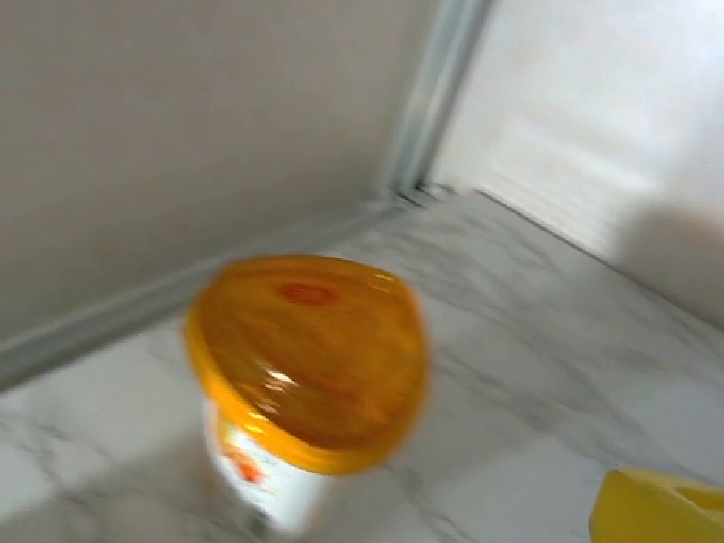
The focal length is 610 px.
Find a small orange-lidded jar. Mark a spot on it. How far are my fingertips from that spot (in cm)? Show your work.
Where the fingertips would meet: at (288, 498), depth ≈ 9.5 cm
Small orange-lidded jar: at (308, 381), depth ≈ 21.4 cm
Ahead = object depth - fingertip depth = 21.4 - 9.5 = 11.9 cm
Right of the fingertips ≈ 0.8 cm
Down from the fingertips ≈ -0.5 cm
Distance = √(ahead² + right² + down²) = √(11.9² + 0.8² + (-0.5)²) = 11.9 cm
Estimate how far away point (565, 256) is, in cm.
52.4
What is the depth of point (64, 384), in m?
0.32
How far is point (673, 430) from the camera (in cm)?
37.7
